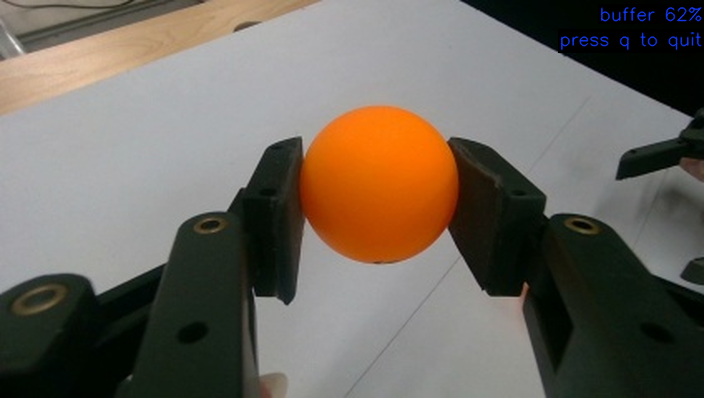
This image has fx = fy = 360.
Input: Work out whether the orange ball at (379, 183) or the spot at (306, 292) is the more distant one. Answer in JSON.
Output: {"result": "spot at (306, 292)"}
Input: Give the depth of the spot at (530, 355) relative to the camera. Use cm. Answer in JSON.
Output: {"result_cm": 20.8}
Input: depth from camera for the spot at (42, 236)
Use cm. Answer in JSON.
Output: {"result_cm": 20.6}
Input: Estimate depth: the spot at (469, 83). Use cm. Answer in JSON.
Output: {"result_cm": 36.9}
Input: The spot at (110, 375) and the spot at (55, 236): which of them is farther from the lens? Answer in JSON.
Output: {"result": "spot at (55, 236)"}
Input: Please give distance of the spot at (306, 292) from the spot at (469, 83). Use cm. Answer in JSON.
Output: {"result_cm": 27.7}
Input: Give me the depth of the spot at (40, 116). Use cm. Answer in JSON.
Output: {"result_cm": 25.9}
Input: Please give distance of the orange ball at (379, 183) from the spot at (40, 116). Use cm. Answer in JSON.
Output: {"result_cm": 29.4}
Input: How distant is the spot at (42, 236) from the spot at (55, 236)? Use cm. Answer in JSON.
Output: {"result_cm": 0.7}
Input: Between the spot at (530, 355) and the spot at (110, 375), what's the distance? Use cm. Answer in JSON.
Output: {"result_cm": 21.5}
